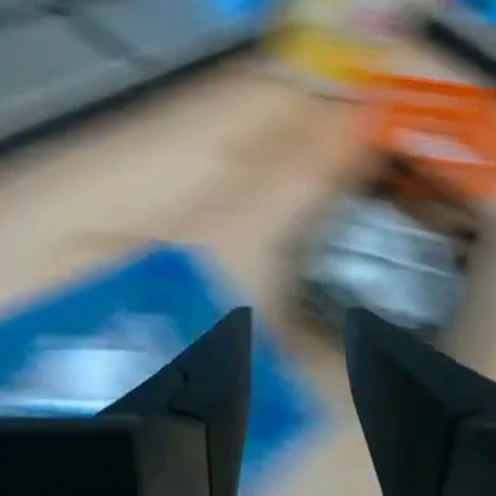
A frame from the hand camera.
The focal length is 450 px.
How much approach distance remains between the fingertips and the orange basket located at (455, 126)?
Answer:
Along where the gripper points, the separation between its tips and the orange basket located at (455, 126) is 377 mm.
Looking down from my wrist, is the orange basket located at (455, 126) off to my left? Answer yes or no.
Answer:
No.
